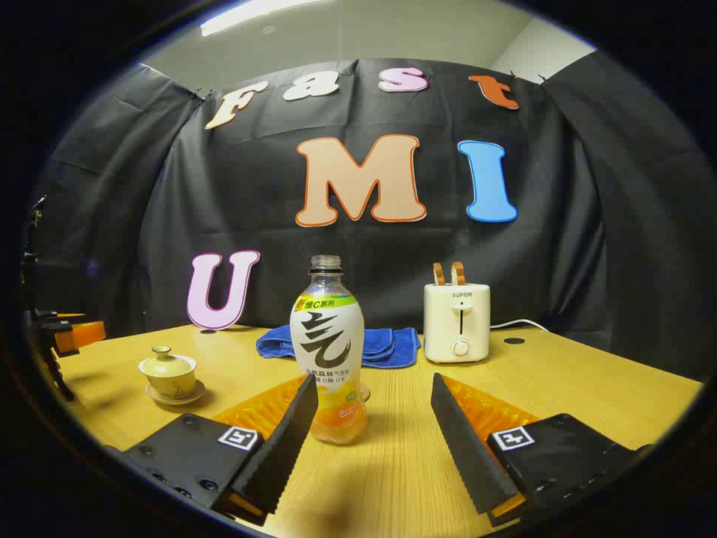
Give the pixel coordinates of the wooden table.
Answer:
[573,388]

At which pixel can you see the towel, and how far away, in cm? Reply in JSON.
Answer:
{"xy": [386, 346], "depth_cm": 42.7}

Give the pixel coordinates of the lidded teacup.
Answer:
(168, 373)

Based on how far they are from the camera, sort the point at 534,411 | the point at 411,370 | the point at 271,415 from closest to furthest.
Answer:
1. the point at 271,415
2. the point at 534,411
3. the point at 411,370

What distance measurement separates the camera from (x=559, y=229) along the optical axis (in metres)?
0.496

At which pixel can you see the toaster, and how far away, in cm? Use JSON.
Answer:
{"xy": [457, 321], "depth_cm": 37.0}

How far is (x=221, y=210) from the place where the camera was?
73.0 cm

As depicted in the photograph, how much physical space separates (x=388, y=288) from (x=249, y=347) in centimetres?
38.9

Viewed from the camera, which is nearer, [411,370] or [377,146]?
[411,370]

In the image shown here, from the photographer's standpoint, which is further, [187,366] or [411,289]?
[411,289]

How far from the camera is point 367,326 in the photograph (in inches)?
24.96

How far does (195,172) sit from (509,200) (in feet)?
3.762

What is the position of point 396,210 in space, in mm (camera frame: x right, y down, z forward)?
(97, -175, 608)

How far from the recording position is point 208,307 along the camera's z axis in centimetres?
68.0

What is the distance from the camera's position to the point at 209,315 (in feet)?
2.200

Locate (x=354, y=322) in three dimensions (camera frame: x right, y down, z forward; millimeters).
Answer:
(-3, 46, 178)

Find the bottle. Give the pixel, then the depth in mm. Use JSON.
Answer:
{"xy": [328, 351], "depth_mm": 165}

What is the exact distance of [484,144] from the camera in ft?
1.836

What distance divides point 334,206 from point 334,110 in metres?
0.412

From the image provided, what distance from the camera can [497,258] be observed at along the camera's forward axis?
553mm

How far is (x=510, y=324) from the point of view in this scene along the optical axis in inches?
21.61

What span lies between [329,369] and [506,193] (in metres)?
0.666
